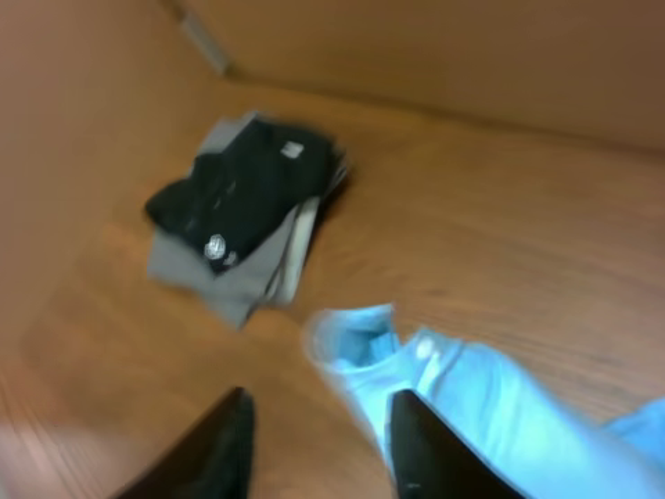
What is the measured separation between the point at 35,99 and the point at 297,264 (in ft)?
1.708

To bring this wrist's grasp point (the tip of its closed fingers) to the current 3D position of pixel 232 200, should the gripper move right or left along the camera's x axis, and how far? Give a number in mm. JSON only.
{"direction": "left", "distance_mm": 133}

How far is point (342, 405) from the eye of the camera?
53.1 centimetres

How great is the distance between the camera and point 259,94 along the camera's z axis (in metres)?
0.874

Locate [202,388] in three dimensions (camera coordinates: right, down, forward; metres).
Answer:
(-0.178, 0.191, 0.611)

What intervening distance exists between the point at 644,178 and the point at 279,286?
0.463m

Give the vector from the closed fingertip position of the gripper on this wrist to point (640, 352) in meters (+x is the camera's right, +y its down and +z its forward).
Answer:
(0.306, 0.067, 0.352)

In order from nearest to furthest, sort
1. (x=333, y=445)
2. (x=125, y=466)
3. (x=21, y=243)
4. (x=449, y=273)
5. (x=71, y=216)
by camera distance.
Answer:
(x=333, y=445) < (x=449, y=273) < (x=125, y=466) < (x=21, y=243) < (x=71, y=216)

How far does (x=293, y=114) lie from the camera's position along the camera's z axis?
0.806m

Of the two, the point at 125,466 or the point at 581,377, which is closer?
the point at 581,377

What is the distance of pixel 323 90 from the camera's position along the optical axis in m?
0.801

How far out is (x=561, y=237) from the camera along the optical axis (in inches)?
20.80

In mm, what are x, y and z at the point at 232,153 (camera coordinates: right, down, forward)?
(-144, -138, 641)

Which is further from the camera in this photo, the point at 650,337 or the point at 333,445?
the point at 333,445

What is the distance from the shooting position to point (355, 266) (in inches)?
24.16

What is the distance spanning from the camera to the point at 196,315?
26.64 inches

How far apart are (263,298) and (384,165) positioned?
0.266 metres

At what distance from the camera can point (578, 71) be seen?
48.1 centimetres

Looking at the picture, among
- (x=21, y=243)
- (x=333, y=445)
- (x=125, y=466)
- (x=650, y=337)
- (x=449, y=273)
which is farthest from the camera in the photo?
(x=21, y=243)

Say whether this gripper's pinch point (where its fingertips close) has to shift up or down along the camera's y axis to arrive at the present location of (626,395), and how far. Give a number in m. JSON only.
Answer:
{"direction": "down", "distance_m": 0.106}

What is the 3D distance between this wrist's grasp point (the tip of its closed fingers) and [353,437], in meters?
0.452

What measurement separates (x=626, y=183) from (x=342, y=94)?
45.3 centimetres

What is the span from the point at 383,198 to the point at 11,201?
0.621m

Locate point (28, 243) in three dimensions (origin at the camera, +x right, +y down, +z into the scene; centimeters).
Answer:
(-54.2, -1.1, 77.9)

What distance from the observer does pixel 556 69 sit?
0.494 m

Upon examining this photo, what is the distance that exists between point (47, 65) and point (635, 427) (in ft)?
3.036

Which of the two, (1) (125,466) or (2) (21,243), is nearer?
(1) (125,466)
